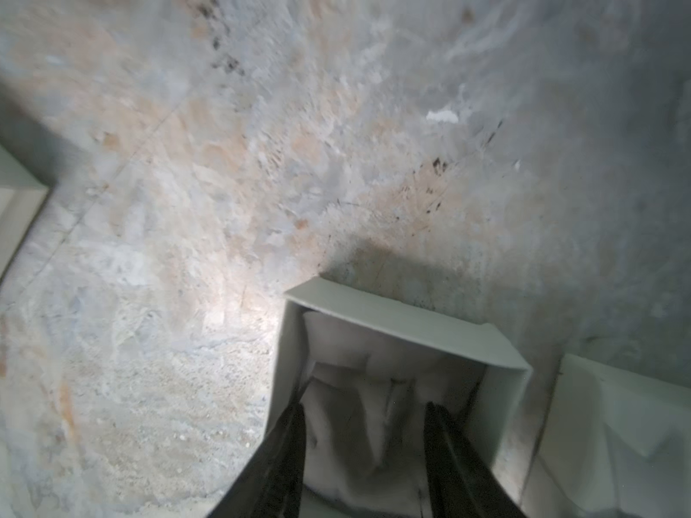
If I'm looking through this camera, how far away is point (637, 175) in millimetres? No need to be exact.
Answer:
97 mm
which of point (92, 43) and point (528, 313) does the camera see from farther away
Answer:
Point (92, 43)
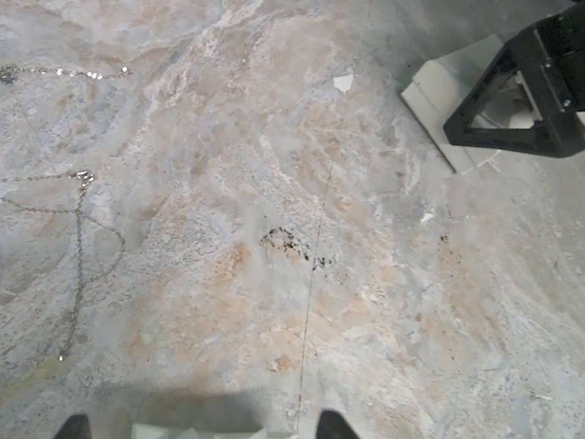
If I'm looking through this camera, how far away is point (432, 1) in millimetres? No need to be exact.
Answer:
402 mm
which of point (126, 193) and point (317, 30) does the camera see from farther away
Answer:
Point (317, 30)
